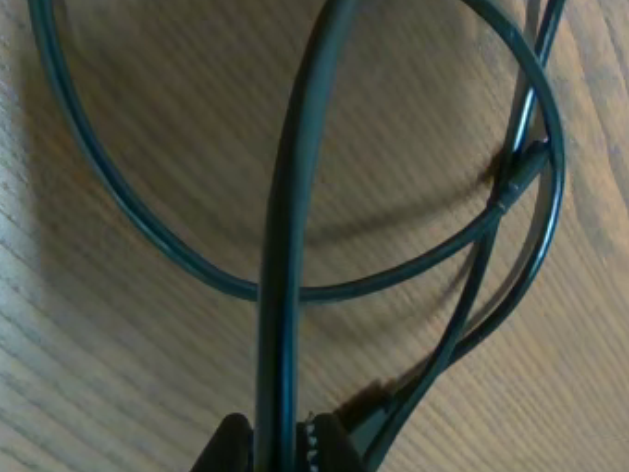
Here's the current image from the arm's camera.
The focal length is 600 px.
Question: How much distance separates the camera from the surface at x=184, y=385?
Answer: About 0.165 metres

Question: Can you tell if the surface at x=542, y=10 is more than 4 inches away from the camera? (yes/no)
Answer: Yes

